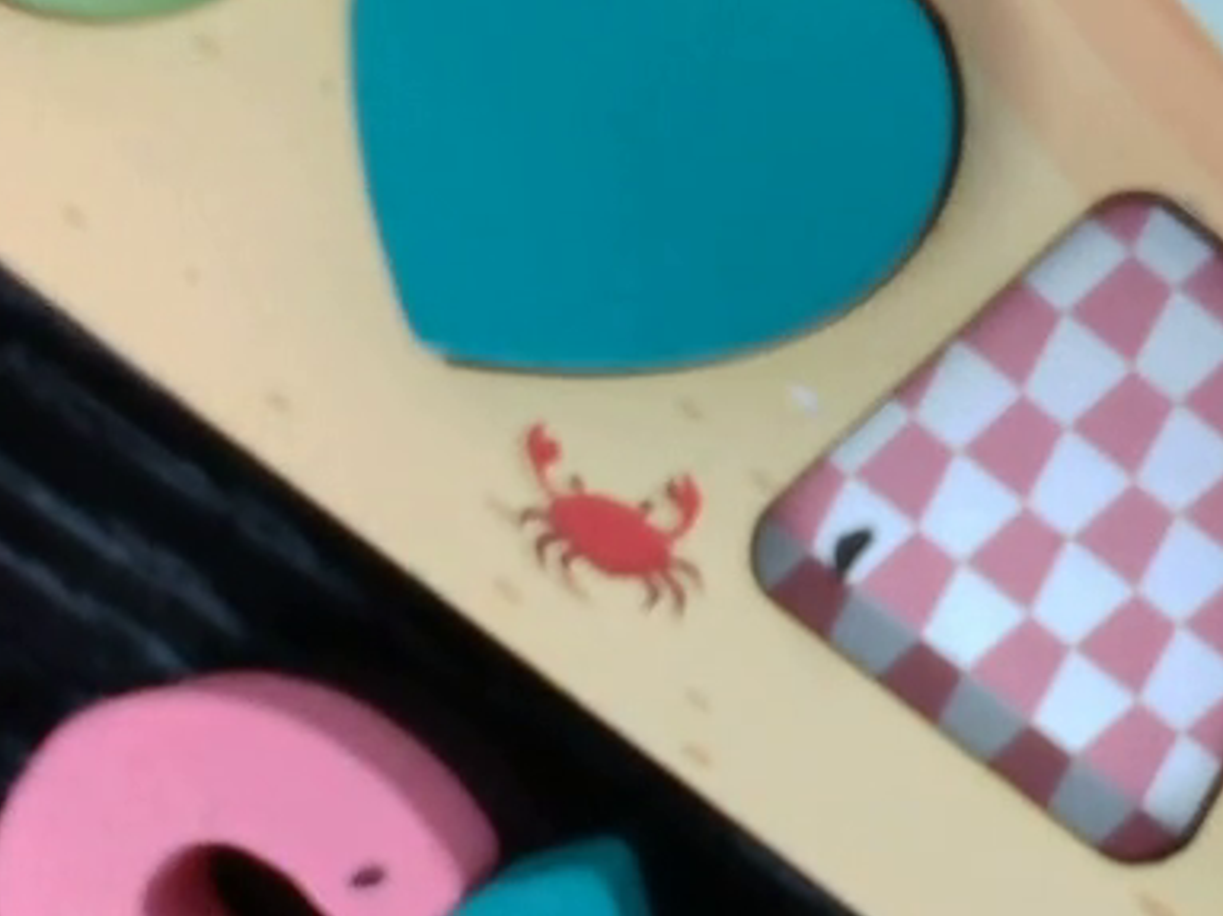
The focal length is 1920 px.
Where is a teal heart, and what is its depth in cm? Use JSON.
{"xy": [630, 126], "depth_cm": 11.5}
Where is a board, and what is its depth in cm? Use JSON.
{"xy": [231, 349], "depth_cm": 12.3}
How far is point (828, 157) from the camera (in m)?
0.115
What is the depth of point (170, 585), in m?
0.130
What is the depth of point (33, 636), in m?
0.131
